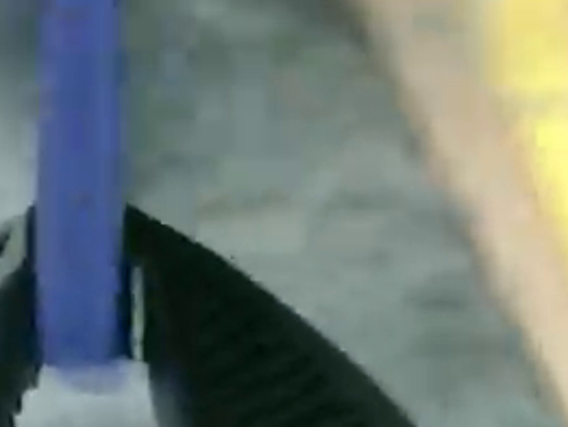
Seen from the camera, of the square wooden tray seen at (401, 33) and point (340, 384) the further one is the square wooden tray seen at (401, 33).
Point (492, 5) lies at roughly 11.9 centimetres from the camera.
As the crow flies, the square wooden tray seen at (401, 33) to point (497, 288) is 5.1 centimetres.
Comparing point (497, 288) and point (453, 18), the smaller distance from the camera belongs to point (453, 18).
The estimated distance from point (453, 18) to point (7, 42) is 5.5 centimetres.
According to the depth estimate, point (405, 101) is 13.5 centimetres from the camera.
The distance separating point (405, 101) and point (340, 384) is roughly 4.9 centimetres.
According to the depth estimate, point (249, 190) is 14.0 centimetres from the camera.
